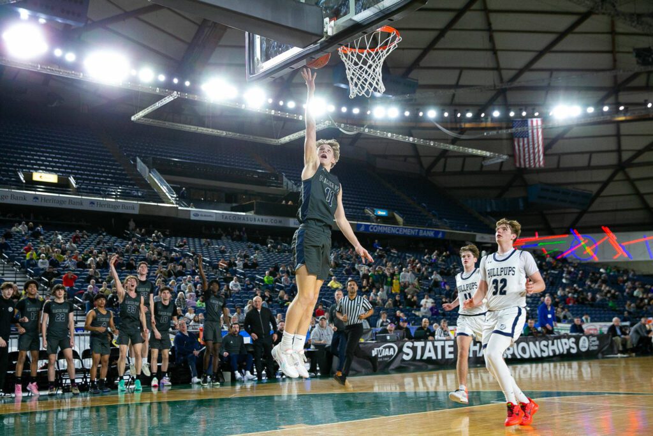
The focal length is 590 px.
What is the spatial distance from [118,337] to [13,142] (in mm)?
20321

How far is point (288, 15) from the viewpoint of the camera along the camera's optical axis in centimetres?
534

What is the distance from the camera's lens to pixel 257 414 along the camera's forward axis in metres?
7.22

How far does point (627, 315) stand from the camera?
26047 millimetres

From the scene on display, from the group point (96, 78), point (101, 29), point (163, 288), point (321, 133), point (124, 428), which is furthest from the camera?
point (321, 133)

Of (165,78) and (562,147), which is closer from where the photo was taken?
(165,78)

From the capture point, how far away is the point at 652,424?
5.81m

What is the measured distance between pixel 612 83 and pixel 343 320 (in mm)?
27871

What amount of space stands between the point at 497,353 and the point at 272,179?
28893mm

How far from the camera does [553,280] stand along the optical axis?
3231 cm

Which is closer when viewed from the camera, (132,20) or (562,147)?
(132,20)

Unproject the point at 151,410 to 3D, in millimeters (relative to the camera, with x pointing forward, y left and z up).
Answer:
(7793, 2300, -2531)

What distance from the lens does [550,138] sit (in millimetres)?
37406

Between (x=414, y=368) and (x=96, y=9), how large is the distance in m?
21.8

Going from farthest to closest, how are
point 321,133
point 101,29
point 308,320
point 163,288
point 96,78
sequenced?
point 321,133 > point 101,29 > point 96,78 > point 163,288 > point 308,320

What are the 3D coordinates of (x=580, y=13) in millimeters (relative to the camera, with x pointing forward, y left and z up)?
(27719, -11877, 9567)

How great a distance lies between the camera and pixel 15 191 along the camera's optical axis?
23719mm

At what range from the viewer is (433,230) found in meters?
35.7

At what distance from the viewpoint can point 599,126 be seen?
36156mm

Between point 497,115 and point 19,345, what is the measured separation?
2657 centimetres

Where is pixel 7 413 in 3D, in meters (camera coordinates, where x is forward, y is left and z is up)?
(7.84, 4.22, -2.58)

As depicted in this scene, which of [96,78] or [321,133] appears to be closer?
[96,78]

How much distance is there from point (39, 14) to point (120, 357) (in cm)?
1509
